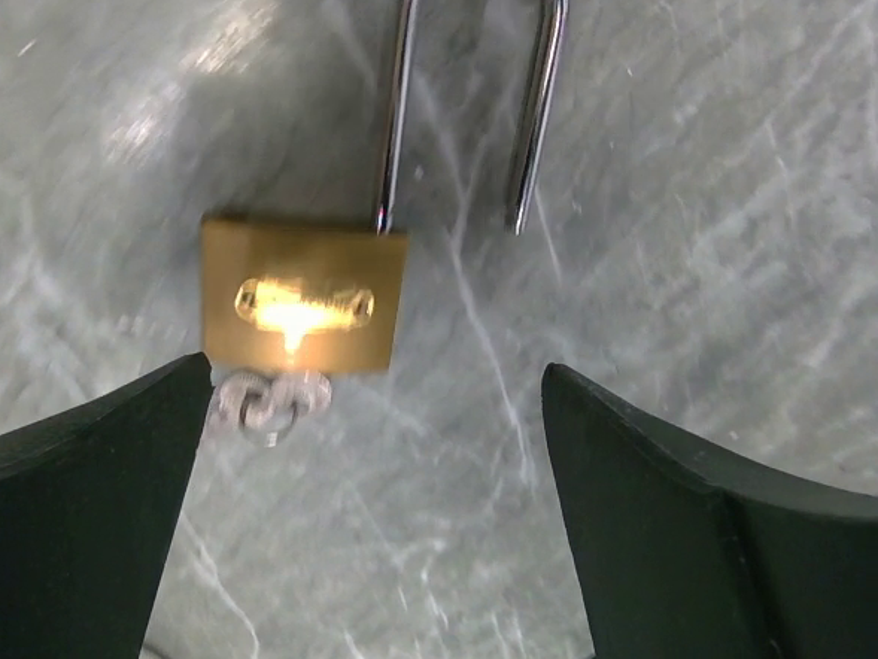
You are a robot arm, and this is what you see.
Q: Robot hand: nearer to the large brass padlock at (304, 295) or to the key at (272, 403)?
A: The large brass padlock.
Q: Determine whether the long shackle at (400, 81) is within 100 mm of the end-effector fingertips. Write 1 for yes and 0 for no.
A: 1
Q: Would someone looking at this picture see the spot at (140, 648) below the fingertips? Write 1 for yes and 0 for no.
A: 1.
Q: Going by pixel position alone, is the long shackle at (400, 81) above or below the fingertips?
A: Above.
